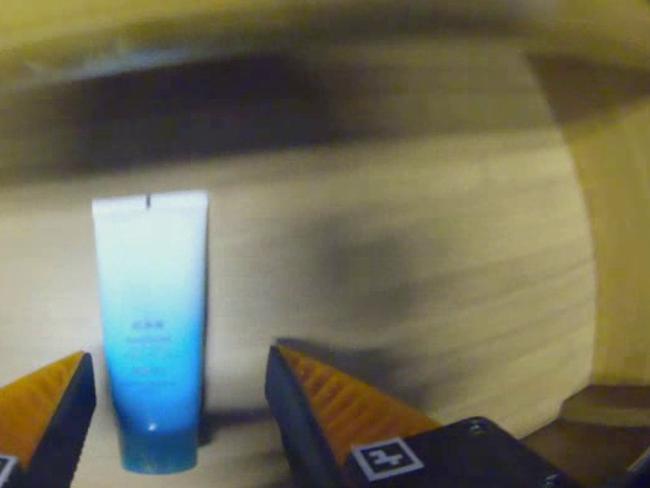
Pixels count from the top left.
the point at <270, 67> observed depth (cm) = 16.6
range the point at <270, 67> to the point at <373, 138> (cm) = 5.8
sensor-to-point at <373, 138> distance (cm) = 17.4
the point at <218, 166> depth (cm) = 15.5
